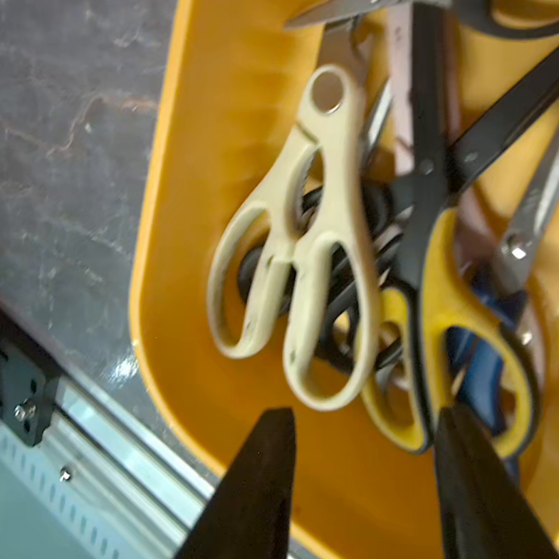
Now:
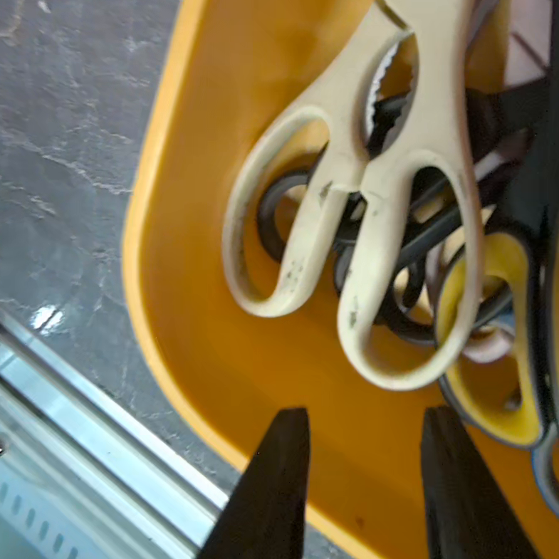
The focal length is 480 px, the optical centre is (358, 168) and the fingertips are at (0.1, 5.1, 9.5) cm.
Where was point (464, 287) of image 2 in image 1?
[363, 330]
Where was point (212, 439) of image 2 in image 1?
[200, 454]
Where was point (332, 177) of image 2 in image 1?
[273, 252]
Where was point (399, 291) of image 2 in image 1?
[340, 334]
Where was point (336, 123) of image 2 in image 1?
[275, 212]
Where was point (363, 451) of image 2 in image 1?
[306, 461]
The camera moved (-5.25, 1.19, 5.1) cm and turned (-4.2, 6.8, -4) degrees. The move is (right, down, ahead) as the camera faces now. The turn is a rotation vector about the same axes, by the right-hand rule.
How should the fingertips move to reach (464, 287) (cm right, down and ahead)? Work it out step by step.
In image 1: (363, 330)
Lens distortion: small
Corrected for the turn = (363, 330) rotated by (4.2, -6.8, 4) degrees = (296, 291)
Disparity in x = 296 - 464 = -168 px
Pixels from centre = 296 - 358 = -62 px
Depth = (focal length · move right - pixels from centre · move ahead) / disparity = (480 · (-5.25) - (-62) · 5.1) / (-168) = (-2520 - (-316.2)) / (-168) = -2203.8 / (-168) = 13.1 cm
Right of the camera ≈ 2.9 cm
Down from the camera ≈ 3.0 cm
Offset = (right, down, depth) - fingertips = (2.9, 3.0, 13.1) - (0.1, 5.1, 9.5) = (2.8, -2.1, 3.6) cm
Would the fingertips close on that exact spot? no
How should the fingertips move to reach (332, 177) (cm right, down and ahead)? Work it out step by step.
In image 1: (273, 252)
Lens distortion: small
Corrected for the turn = (273, 252) rotated by (4.2, -6.8, 4) degrees = (209, 210)
Disparity in x = 209 - 332 = -123 px
Pixels from centre = 209 - 358 = -149 px
Depth = (focal length · move right - pixels from centre · move ahead) / disparity = (480 · (-5.25) - (-149) · 5.1) / (-123) = (-2520 - (-759.9)) / (-123) = -1760.1 / (-123) = 14.3 cm
Right of the camera = (x - centre x) · depth / focal length = (332 - 358) · 14.3 / 480 = -0.8 cm
Down from the camera = (y - centre y) · depth / focal length = (177 - 168) · 14.3 / 480 = 0.3 cm
Offset = (right, down, depth) - fingertips = (-0.8, 0.3, 14.3) - (0.1, 5.1, 9.5) = (-0.9, -4.8, 4.8) cm
Would the fingertips close on that exact spot? no
